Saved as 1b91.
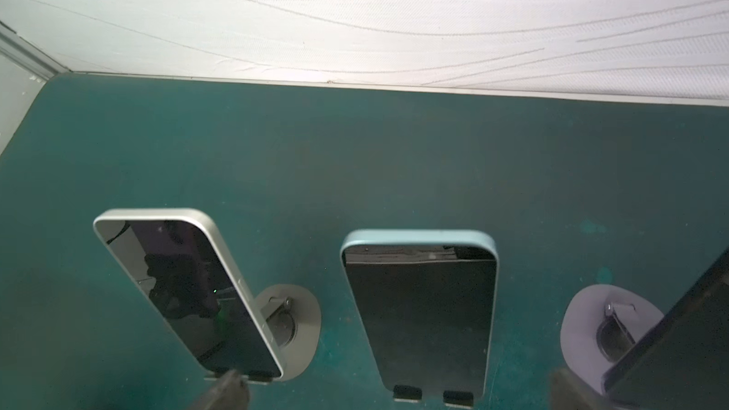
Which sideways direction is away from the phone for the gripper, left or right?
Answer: Right
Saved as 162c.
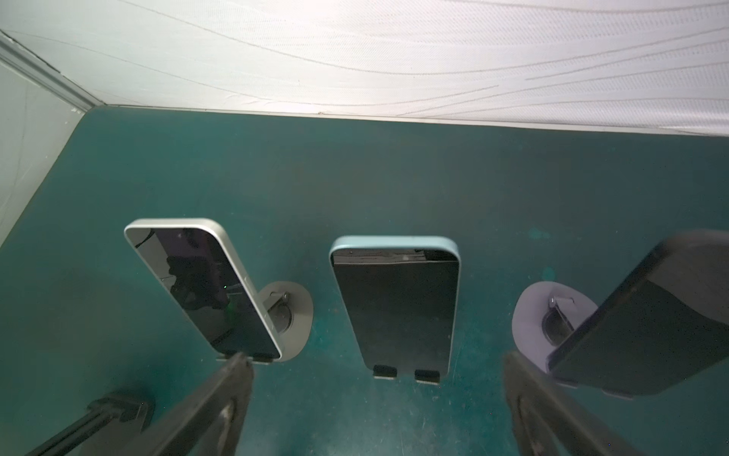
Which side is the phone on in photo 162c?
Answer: Left
